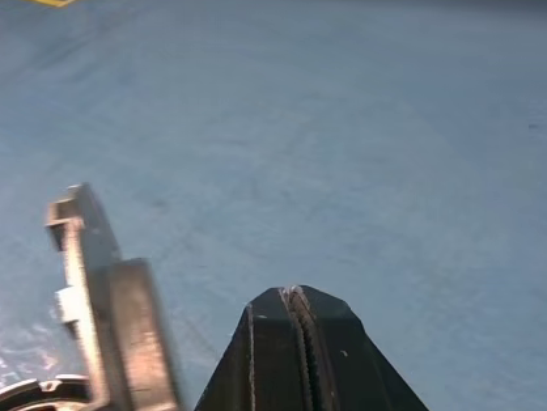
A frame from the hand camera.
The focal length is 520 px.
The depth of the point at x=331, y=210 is 10.4 inches.
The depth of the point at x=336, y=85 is 14.2 inches.
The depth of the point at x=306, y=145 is 12.2 inches.
